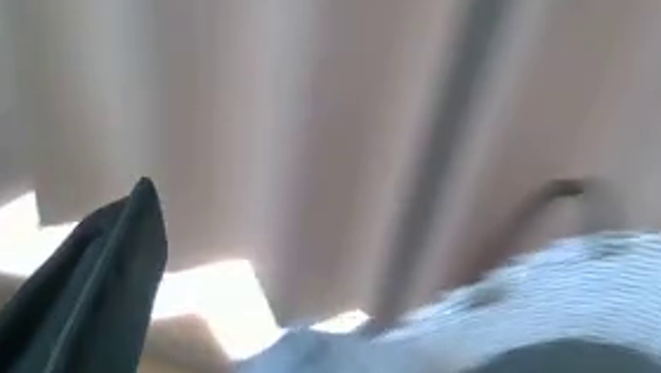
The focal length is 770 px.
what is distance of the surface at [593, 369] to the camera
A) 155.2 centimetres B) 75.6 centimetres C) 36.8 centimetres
B
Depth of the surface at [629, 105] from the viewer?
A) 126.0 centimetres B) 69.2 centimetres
B
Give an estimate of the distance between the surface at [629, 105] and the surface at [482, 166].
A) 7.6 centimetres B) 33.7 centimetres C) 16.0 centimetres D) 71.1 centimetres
C
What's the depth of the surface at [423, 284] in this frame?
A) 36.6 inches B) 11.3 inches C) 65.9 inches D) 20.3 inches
A
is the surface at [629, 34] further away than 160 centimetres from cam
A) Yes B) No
B
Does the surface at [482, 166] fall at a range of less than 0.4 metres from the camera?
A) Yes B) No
B
